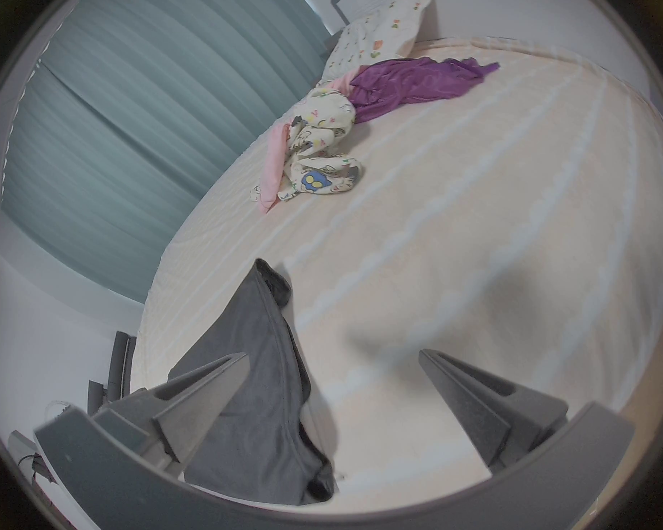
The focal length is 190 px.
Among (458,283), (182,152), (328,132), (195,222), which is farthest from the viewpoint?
(182,152)

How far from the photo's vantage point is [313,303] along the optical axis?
0.19 meters

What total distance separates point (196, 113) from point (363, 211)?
155.6 cm

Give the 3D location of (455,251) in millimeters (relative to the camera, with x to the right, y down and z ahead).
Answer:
(99, -10, 132)

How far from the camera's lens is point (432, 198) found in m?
0.16

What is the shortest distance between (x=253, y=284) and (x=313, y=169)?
0.18m

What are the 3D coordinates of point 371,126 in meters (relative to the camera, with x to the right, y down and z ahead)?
(0.075, -0.254, 0.290)

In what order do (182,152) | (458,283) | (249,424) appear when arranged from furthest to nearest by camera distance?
(182,152)
(249,424)
(458,283)

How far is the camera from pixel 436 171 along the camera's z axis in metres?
0.17

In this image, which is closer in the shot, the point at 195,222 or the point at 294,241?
the point at 294,241

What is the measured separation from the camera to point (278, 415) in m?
0.14

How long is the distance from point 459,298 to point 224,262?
392 millimetres

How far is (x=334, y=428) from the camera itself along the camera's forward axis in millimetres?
120

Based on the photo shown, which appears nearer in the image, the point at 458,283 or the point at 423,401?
the point at 423,401

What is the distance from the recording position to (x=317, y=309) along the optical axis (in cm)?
18.1

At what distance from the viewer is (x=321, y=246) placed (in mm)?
216

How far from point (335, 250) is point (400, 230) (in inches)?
2.77

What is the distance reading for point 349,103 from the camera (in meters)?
0.24

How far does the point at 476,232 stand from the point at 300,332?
0.18 m

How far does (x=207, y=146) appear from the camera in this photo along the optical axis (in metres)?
1.08

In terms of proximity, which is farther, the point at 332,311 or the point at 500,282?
the point at 332,311

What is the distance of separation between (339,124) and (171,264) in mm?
947

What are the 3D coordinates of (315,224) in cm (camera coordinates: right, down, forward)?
(-2.0, -5.2, 23.9)
